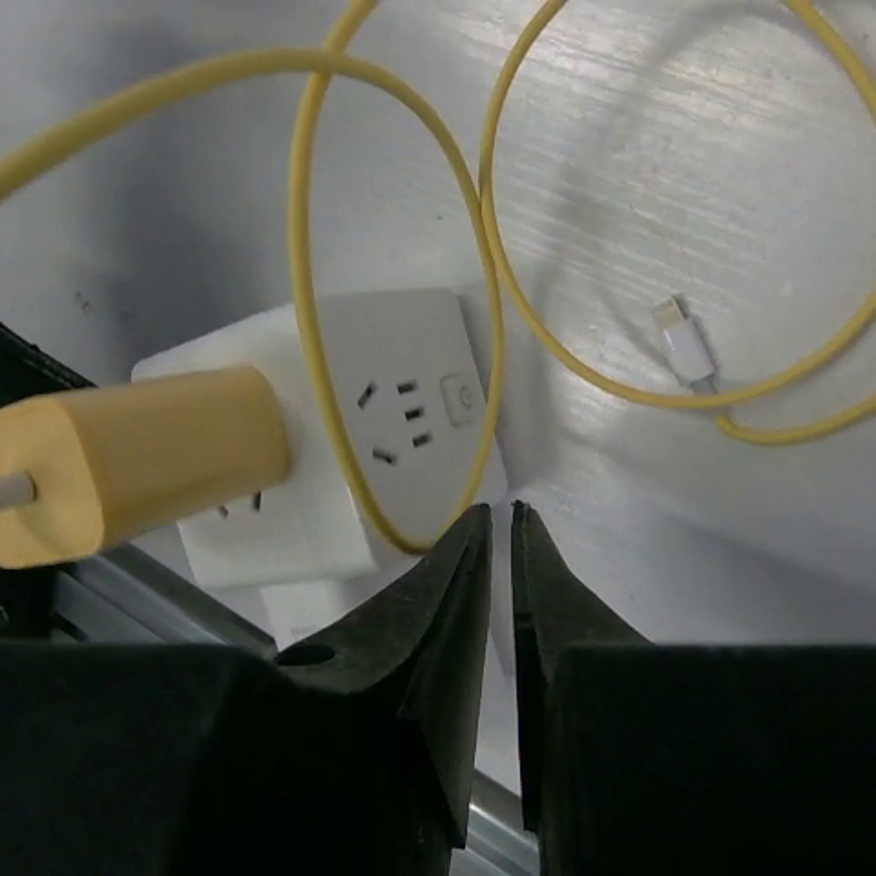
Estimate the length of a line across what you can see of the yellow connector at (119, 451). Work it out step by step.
Actual size ≈ 2.5 cm
Endpoints: (102, 389), (142, 530)
Apparent size = √((142 - 102)² + (530 - 389)²) = 147 px
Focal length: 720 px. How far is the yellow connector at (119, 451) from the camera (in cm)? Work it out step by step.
Depth = focal length × actual size / apparent size = 720 × 2.5 / 147 = 12.2 cm
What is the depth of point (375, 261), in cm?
20.1
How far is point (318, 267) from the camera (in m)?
0.21
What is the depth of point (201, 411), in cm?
13.2
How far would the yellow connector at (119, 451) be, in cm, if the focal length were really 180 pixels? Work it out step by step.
Depth = focal length × actual size / apparent size = 180 × 2.5 / 147 = 3.1 cm
